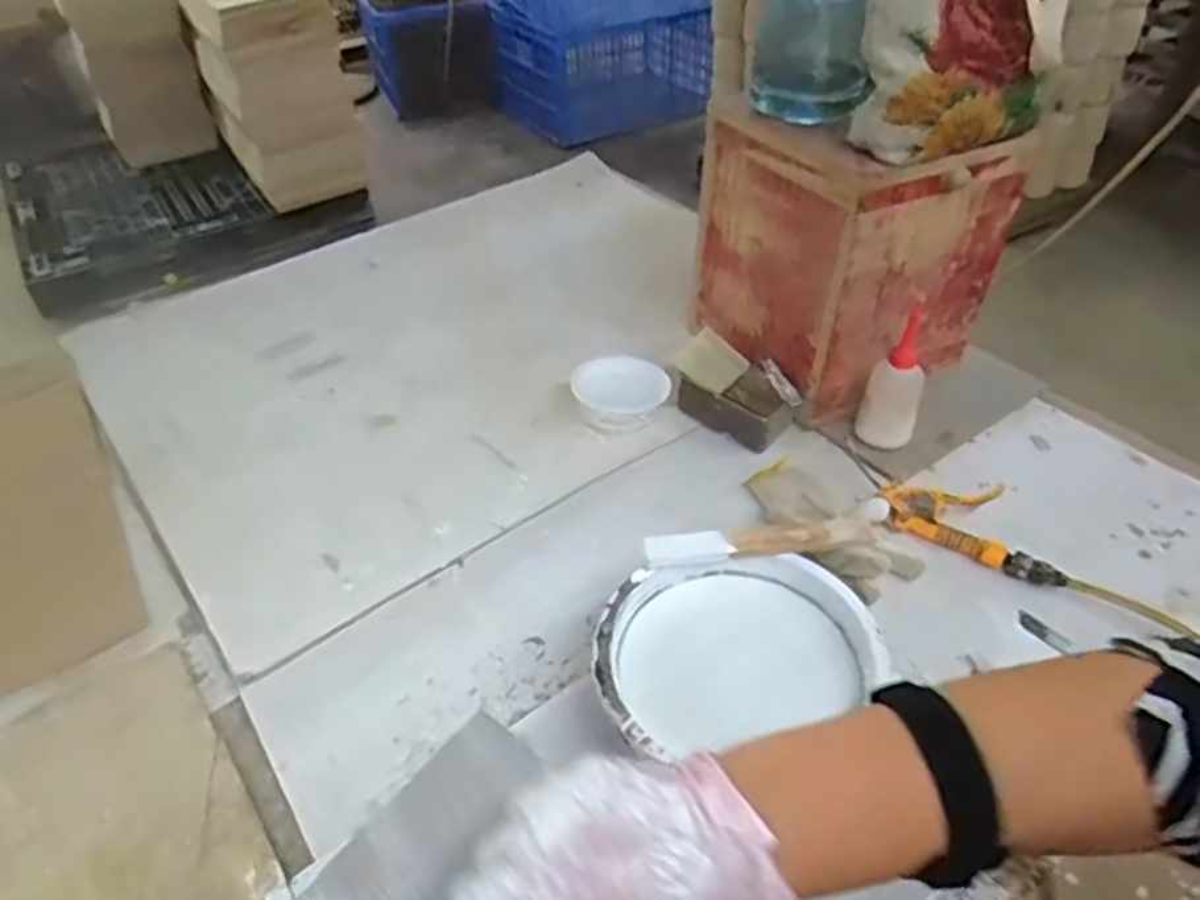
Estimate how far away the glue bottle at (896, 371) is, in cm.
89.0
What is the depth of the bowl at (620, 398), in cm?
96.1
